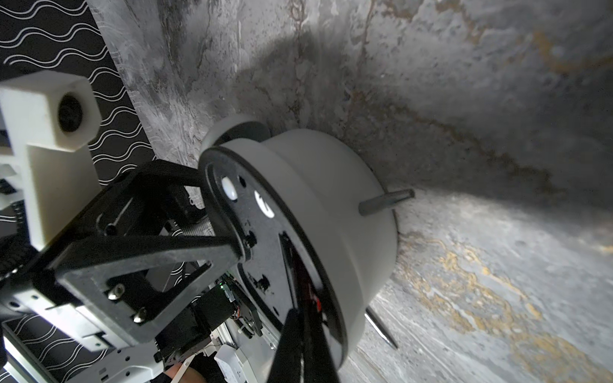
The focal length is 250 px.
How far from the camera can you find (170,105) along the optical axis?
324mm

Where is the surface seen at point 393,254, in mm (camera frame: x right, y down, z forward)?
(42, 28, 123)

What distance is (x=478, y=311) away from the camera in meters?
0.111

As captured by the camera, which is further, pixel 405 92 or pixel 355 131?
pixel 355 131

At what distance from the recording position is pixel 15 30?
0.459 meters

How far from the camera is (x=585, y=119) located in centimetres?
6.3

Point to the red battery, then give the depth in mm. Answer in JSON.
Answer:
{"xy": [319, 306], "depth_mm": 90}

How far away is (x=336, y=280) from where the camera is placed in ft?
0.289

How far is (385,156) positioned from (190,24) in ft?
0.610

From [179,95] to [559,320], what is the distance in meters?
0.331

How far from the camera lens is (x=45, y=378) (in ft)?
1.888

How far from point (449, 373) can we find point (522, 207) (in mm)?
107

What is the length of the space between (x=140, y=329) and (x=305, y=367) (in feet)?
0.396

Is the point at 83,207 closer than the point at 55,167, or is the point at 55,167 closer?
the point at 55,167

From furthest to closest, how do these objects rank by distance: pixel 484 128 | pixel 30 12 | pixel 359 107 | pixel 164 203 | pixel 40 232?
1. pixel 30 12
2. pixel 164 203
3. pixel 40 232
4. pixel 359 107
5. pixel 484 128

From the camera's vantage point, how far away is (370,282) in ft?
0.348

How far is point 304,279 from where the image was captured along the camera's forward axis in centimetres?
9.5

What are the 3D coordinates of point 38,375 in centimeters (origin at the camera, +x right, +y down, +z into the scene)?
(-58.5, 37.5, 56.5)
